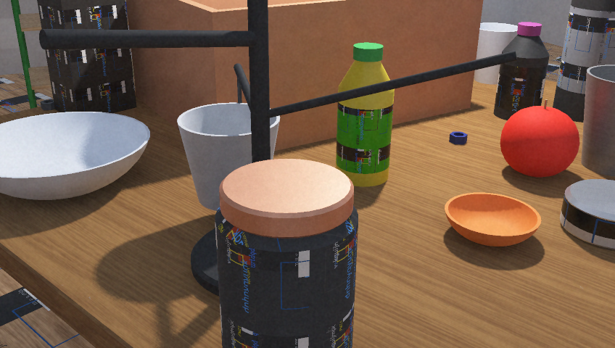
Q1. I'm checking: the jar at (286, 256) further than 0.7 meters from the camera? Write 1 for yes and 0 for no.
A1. 0

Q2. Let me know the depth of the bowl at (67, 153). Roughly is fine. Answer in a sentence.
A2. Along the camera's viewing axis, the bowl at (67, 153) is 0.71 meters out.

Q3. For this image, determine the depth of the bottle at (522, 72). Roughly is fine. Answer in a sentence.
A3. The estimated depth of the bottle at (522, 72) from the camera is 0.83 meters.

